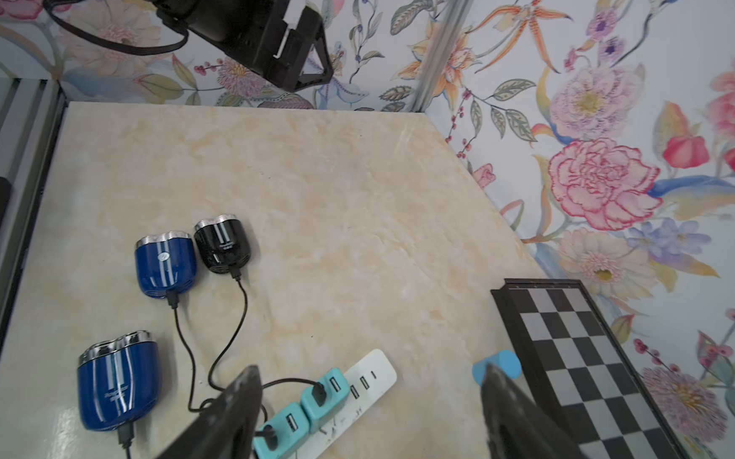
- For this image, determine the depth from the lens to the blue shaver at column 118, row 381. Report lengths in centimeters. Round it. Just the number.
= 25
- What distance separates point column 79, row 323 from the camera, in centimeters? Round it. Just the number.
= 29
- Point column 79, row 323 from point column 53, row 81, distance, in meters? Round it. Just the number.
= 0.42
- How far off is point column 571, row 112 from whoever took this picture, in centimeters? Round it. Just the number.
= 47
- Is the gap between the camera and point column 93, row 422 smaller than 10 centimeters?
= no
